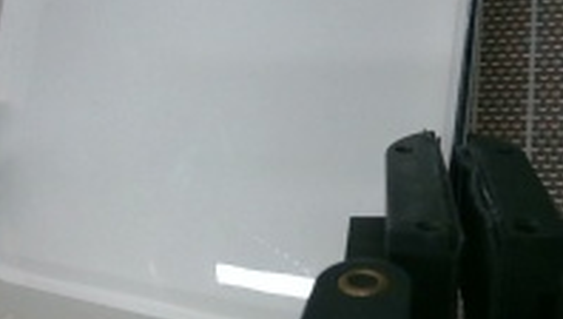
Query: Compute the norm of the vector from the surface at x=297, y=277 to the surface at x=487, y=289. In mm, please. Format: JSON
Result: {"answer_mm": 59}
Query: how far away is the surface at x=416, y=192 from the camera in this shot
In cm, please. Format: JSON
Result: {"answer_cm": 8.0}
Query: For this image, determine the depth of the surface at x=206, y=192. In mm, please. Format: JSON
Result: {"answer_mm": 144}
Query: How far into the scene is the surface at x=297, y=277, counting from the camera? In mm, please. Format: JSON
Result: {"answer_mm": 127}
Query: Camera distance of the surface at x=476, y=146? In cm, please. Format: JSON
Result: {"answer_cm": 9.2}
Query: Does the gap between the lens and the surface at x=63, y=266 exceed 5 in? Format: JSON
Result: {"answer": true}
